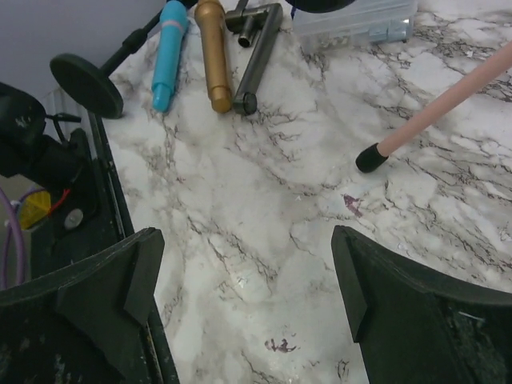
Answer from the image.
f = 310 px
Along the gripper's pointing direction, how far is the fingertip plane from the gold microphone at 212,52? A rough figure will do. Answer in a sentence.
The approach depth from the fingertips to the gold microphone at 212,52 is about 0.34 metres.
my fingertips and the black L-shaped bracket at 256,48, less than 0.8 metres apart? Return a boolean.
True
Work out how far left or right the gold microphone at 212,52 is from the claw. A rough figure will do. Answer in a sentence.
Seen from the wrist camera, the gold microphone at 212,52 is offset from the fingertips by 0.06 metres left.
